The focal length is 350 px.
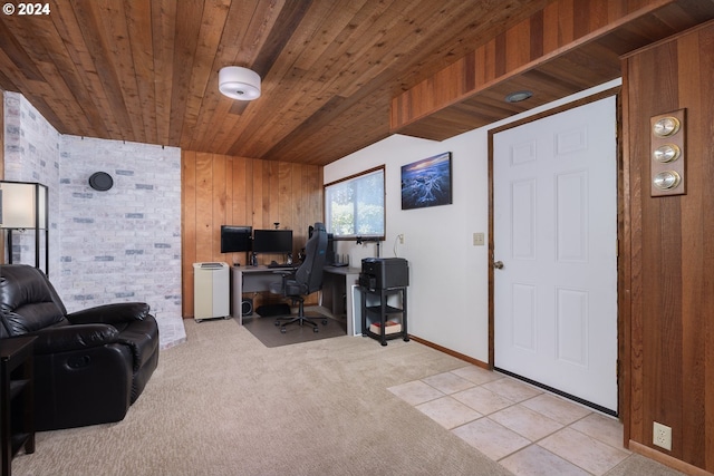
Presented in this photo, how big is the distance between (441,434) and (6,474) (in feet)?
7.02

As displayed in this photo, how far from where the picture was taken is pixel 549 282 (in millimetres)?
2615

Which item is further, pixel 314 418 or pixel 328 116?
pixel 328 116

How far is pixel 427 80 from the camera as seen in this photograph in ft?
8.93

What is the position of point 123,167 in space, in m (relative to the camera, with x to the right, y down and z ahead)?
(-3.12, -0.94, 4.64)

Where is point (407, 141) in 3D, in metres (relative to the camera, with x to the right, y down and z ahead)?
(0.59, -1.13, 4.05)

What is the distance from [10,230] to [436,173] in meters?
3.85

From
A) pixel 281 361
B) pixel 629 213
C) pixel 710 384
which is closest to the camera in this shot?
pixel 710 384

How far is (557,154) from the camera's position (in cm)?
255

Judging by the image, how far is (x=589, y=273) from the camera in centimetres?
236

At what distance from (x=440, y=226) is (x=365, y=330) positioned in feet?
4.99

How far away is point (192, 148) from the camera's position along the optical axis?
16.2 feet

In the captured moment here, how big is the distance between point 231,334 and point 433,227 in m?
2.68

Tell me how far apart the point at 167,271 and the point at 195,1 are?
3.88m

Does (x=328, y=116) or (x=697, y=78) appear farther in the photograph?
(x=328, y=116)

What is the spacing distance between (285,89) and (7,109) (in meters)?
2.50

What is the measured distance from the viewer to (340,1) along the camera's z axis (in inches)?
72.9

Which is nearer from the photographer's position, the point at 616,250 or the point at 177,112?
the point at 616,250

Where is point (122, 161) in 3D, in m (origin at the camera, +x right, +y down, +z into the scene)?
(-3.13, -1.03, 4.63)

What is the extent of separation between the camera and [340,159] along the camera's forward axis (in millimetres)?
5523

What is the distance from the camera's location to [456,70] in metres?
2.46

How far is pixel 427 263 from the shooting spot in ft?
12.3

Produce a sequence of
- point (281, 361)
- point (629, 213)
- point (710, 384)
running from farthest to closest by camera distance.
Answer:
point (281, 361) → point (629, 213) → point (710, 384)
